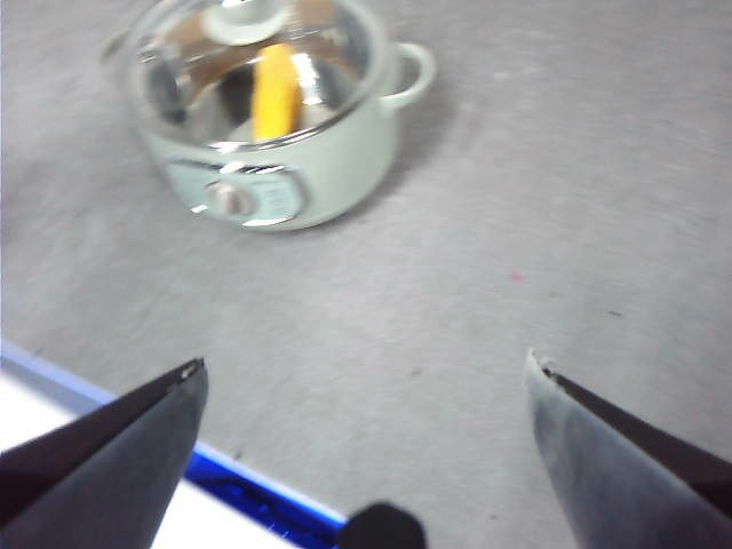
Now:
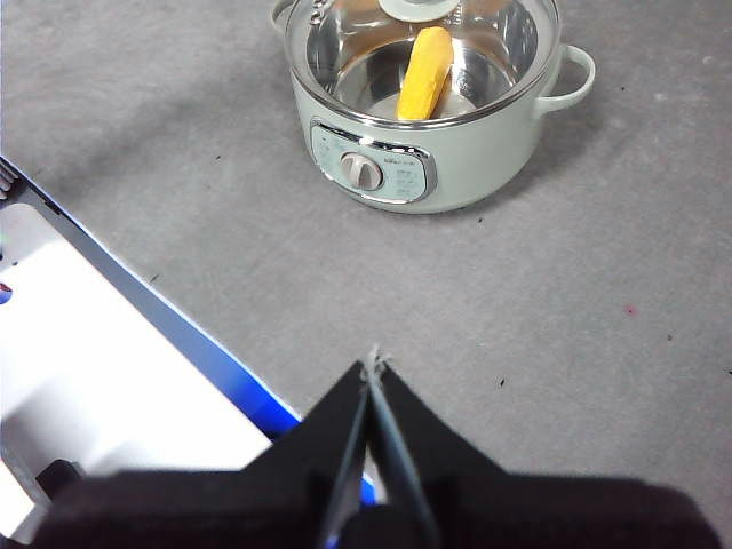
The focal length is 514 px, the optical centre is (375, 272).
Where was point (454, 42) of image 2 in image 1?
[296, 57]
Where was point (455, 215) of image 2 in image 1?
[339, 222]
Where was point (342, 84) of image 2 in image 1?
[196, 115]
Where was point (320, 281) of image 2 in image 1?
[217, 318]
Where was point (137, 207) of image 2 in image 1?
[1, 285]
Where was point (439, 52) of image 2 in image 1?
[282, 68]
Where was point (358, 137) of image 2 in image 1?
[219, 166]
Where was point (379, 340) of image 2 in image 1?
[288, 361]
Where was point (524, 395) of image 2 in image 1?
[437, 379]
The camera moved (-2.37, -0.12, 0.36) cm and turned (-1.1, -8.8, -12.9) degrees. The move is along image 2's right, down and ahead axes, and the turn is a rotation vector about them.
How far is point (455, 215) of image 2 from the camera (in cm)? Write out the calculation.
In image 1: (339, 222)
Lens distortion: small
Without the rotation = (339, 222) rotated by (1.1, 8.8, 12.9) degrees = (431, 214)
Parallax in x = 431 - 455 = -24 px
Pixels from centre = 431 - 375 = 56 px
Depth = (focal length * move right - pixels from centre * move ahead) / parallax = (514 * (-2.37) - 56 * 0.36) / (-24) = (-1218.18 - 20.16) / (-24) = -1238.34 / (-24) = 51.6 cm
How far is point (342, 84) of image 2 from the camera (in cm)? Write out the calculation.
In image 1: (196, 115)
Lens distortion: small
Without the rotation = (196, 115) rotated by (1.1, 8.8, 12.9) degrees = (318, 83)
Parallax in x = 318 - 342 = -24 px
Pixels from centre = 318 - 375 = -57 px
Depth = (focal length * move right - pixels from centre * move ahead) / parallax = (514 * (-2.37) - (-57) * 0.36) / (-24) = (-1218.18 - (-20.52)) / (-24) = -1197.66 / (-24) = 49.9 cm
